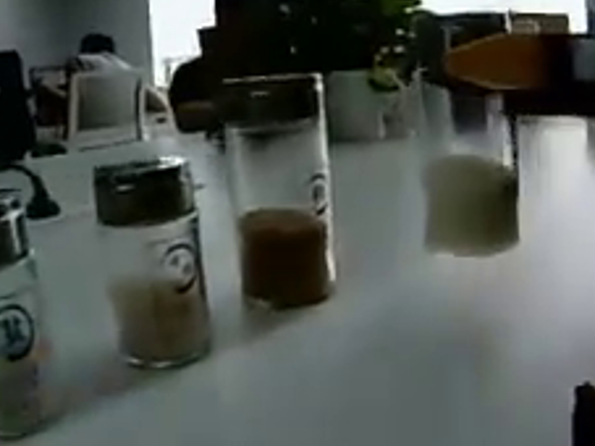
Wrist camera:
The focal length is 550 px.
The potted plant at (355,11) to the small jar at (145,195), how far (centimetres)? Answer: 83.6 cm.
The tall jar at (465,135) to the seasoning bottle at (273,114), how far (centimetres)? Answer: 9.4 cm.
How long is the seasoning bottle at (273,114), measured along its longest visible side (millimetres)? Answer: 120 mm.
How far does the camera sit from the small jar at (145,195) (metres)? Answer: 0.219 m.
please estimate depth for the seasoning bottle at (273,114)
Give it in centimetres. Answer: 27.4 cm.
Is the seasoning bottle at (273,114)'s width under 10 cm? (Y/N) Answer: Y.
